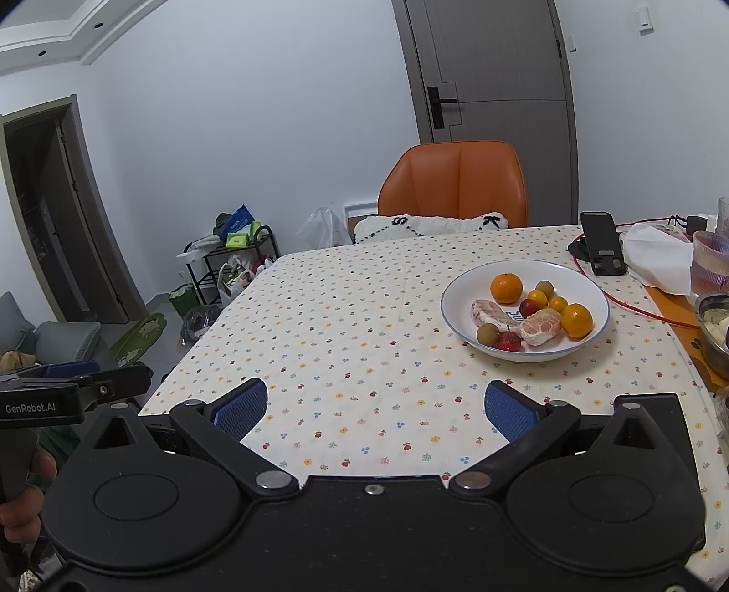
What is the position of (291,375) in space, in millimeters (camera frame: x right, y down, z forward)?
(-101, 90, 396)

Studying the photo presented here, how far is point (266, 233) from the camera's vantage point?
2030 millimetres

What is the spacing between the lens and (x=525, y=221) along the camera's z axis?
787 millimetres

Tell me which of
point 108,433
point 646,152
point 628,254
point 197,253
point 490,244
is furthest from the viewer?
point 197,253

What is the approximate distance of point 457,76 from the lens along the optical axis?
1.45 m

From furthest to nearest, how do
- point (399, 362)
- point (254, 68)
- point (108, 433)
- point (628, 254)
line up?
point (254, 68)
point (628, 254)
point (399, 362)
point (108, 433)

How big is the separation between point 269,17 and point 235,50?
290 millimetres

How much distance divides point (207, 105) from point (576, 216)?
234.4 centimetres

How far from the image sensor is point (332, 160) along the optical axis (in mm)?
1803

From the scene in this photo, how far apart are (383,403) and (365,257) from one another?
1.274ft

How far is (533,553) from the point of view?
0.120ft

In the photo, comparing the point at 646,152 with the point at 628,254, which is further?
the point at 646,152

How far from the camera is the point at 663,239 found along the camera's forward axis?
1.236 feet

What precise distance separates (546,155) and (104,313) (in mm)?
3720

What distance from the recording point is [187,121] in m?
1.75

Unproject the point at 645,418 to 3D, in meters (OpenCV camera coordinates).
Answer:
(0.072, 0.032, 0.065)

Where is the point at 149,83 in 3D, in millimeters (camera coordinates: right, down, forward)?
(-1567, -1508, 1599)

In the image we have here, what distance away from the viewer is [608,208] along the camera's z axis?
1.27 m

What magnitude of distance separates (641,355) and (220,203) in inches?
90.34

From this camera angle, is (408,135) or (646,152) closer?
(646,152)

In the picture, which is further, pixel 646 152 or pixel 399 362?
pixel 646 152

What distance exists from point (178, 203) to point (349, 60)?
4.954 ft

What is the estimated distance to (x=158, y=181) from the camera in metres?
1.99
